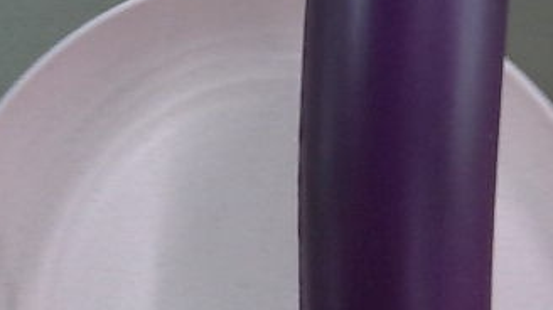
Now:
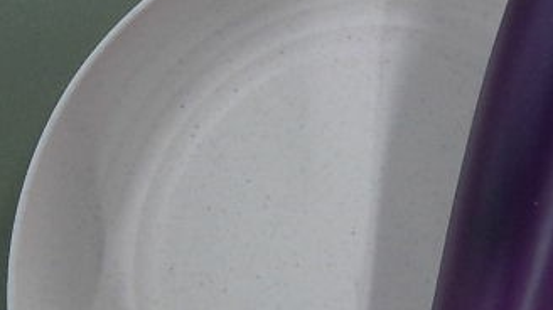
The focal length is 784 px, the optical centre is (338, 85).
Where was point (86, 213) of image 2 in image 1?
out of view
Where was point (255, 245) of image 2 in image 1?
[154, 302]
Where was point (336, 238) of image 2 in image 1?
[230, 289]
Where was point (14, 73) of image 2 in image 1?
out of view
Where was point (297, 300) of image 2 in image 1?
out of view
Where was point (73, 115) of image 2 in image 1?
out of view
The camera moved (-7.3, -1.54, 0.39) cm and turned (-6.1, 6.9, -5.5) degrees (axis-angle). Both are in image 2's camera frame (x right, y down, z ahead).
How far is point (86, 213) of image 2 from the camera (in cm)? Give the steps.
Match in image 1: out of view, so can't triangulate
Depth ≈ 25.7 cm
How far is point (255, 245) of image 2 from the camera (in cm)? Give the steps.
Match in image 1: (154, 302)
Lens distortion: small
Corrected for the turn = (154, 302) rotated by (6.1, -6.9, 5.5) degrees = (40, 198)
Shift in x = 40 - 255 = -215 px
Pixels from centre = 40 - 338 = -298 px
Depth = (focal length × move right - pixels from centre × move ahead) / shift = (784 × (-7.3) - (-298) × 0.39) / (-215) = (-5723.2 - (-116.22)) / (-215) = -5606.98 / (-215) = 26.1 cm
